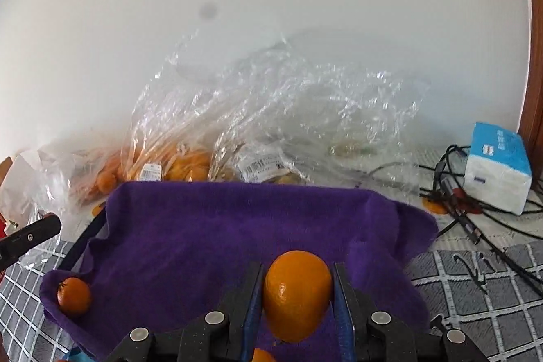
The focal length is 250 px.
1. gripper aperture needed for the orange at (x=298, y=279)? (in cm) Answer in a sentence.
The span of the orange at (x=298, y=279) from edge to edge is 2.8 centimetres.
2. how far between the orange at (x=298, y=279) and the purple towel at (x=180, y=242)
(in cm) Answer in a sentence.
The orange at (x=298, y=279) and the purple towel at (x=180, y=242) are 19.2 centimetres apart.
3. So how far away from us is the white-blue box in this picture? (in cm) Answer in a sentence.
The white-blue box lies at roughly 21.7 centimetres from the camera.
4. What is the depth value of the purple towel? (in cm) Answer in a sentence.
The z-distance from the camera to the purple towel is 24.5 centimetres.
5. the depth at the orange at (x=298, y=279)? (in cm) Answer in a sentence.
The camera sees the orange at (x=298, y=279) at a depth of 9.8 centimetres.
